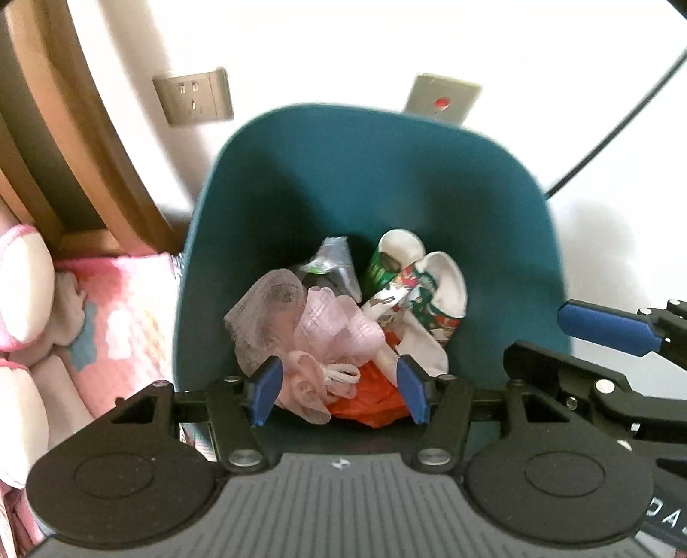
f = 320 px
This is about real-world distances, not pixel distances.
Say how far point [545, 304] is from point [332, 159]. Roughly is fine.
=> 0.18m.
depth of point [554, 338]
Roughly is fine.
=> 0.16m.
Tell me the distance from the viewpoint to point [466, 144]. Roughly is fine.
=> 0.20m.
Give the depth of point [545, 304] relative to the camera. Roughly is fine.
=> 0.18m.
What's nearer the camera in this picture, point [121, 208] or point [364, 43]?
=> Point [364, 43].
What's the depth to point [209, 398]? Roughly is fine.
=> 0.08m.
